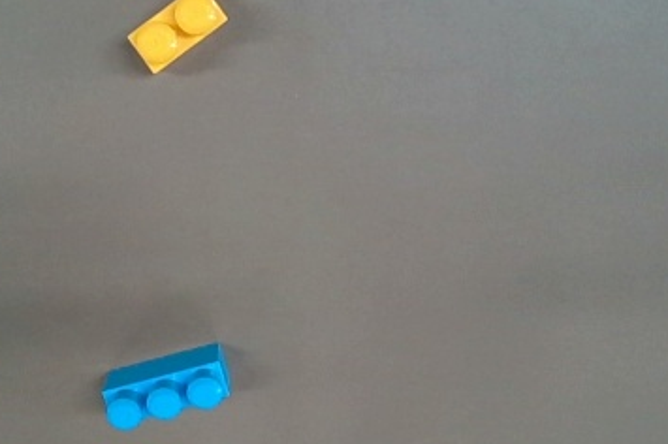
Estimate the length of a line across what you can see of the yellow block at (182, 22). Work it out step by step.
Actual size ≈ 6.0 cm
Endpoints: (139, 56), (213, 0)
Size in pixels = √((213 − 139)² + (56 − 0)²) = 93 px
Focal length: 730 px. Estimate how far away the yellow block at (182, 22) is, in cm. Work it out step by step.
Depth = focal length × actual size / size in pixels = 730 × 6.0 / 93 = 47.1 cm
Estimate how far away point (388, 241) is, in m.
0.579
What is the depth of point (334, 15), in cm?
52.7
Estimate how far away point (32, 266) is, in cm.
57.0
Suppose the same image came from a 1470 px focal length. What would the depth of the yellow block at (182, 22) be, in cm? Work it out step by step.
Depth = focal length × actual size / size in pixels = 1470 × 6.0 / 93 = 94.8 cm
